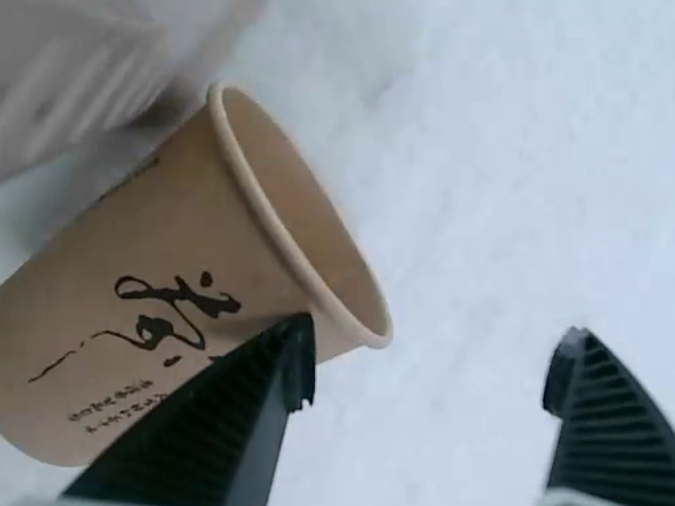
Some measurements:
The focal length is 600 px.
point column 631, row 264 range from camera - 20.9 cm
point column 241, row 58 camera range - 17.1 cm
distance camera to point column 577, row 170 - 19.6 cm
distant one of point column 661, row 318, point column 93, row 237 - point column 661, row 318
